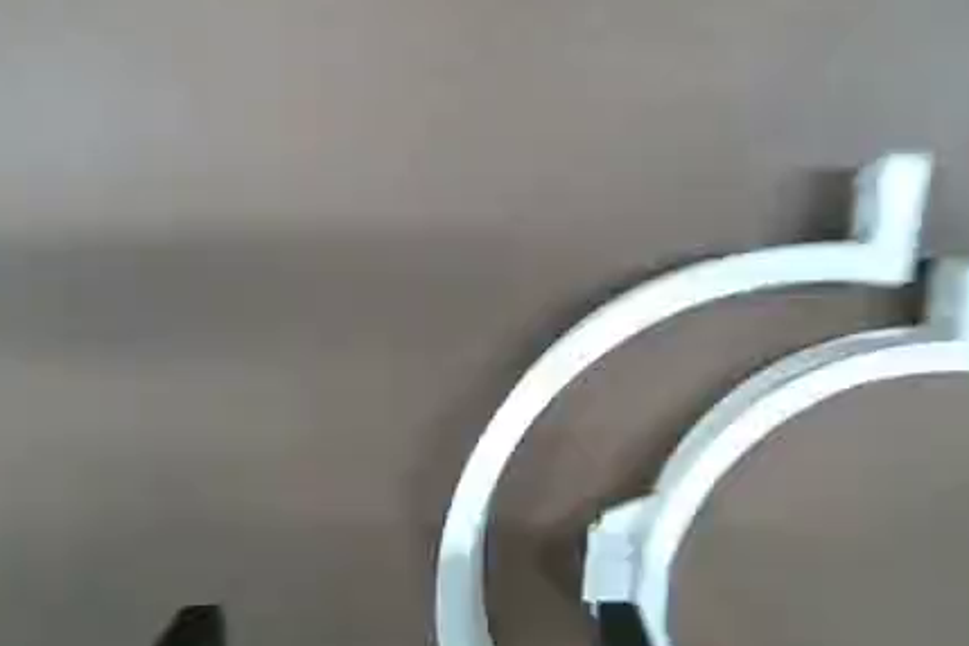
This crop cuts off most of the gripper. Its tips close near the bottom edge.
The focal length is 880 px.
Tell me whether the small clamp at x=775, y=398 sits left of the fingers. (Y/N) N
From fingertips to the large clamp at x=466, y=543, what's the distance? The gap from the gripper tips to the large clamp at x=466, y=543 is around 4.0 cm.
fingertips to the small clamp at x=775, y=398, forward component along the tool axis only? For the fingertips to be even with the small clamp at x=775, y=398, the arm must advance 2.6 cm.
